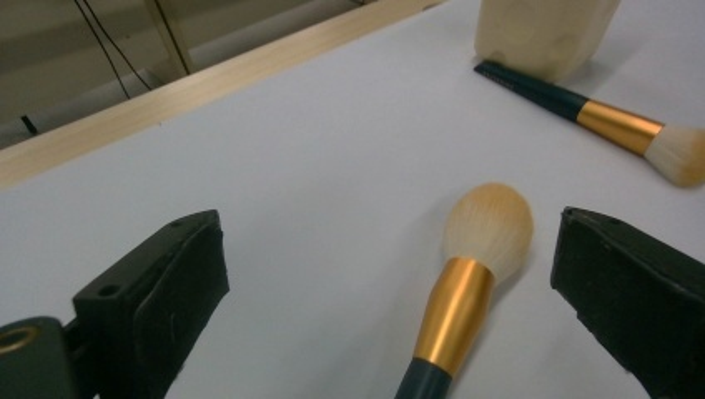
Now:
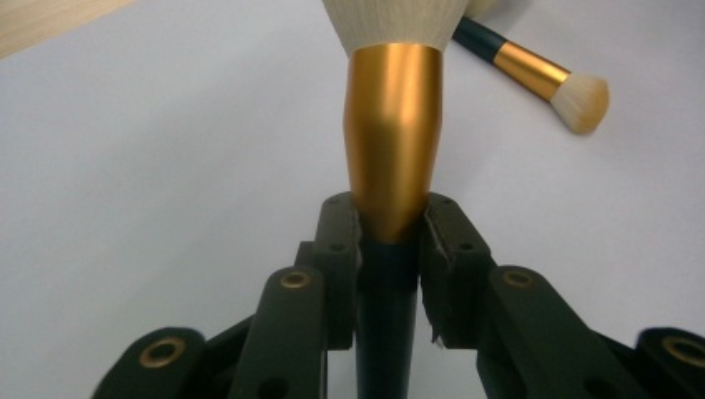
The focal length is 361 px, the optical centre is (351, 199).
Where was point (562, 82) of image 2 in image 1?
[656, 135]
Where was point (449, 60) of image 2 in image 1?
[530, 120]
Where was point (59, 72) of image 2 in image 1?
[198, 131]
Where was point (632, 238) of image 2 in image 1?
out of view
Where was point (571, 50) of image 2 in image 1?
[665, 109]
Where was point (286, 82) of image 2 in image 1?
[375, 138]
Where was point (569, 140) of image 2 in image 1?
[671, 193]
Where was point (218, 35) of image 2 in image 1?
[320, 103]
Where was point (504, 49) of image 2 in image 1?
[587, 107]
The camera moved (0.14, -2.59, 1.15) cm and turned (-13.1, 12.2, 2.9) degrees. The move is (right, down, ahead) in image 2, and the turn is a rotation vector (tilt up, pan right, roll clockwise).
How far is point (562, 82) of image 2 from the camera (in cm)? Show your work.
Match in image 1: (656, 135)
Lens distortion: small
Without the rotation = (656, 135) rotated by (13.1, -12.2, -2.9) degrees = (553, 48)
Parallax in y = 48 − 82 = -34 px
Pixels from centre = 48 − 199 = -151 px
Depth = (focal length × move down − pixels from centre × move ahead) ÷ parallax = (361 × (-2.59) − (-151) × 1.15) ÷ (-34) = (-934.99 − (-173.65)) ÷ (-34) = -761.34 ÷ (-34) = 22.4 cm
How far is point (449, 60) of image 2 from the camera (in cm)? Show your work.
Match in image 1: (530, 120)
Lens distortion: small
Without the rotation = (530, 120) rotated by (13.1, -12.2, -2.9) degrees = (446, 30)
Parallax in y = 30 − 60 = -30 px
Pixels from centre = 30 − 199 = -169 px
Depth = (focal length × move down − pixels from centre × move ahead) ÷ parallax = (361 × (-2.59) − (-169) × 1.15) ÷ (-30) = (-934.99 − (-194.35)) ÷ (-30) = -740.64 ÷ (-30) = 24.7 cm
